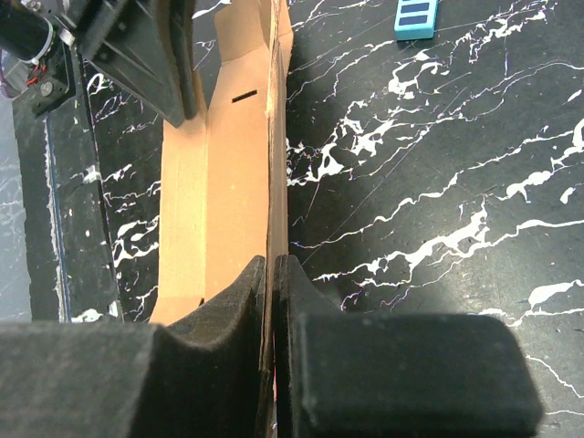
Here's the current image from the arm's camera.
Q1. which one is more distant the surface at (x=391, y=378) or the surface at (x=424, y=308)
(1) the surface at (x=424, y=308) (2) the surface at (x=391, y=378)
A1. (1) the surface at (x=424, y=308)

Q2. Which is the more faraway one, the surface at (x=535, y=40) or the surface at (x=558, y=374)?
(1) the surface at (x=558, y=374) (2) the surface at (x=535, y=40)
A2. (2) the surface at (x=535, y=40)

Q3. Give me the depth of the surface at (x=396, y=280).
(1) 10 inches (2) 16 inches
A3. (1) 10 inches

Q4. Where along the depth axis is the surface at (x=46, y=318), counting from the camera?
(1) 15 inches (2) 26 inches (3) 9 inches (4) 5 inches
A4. (1) 15 inches

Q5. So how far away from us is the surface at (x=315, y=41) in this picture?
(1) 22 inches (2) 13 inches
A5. (2) 13 inches

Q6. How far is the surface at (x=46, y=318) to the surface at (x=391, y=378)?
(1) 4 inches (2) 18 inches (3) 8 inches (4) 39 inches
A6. (2) 18 inches

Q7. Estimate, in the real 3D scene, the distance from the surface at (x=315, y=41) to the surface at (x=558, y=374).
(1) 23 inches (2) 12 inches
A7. (2) 12 inches

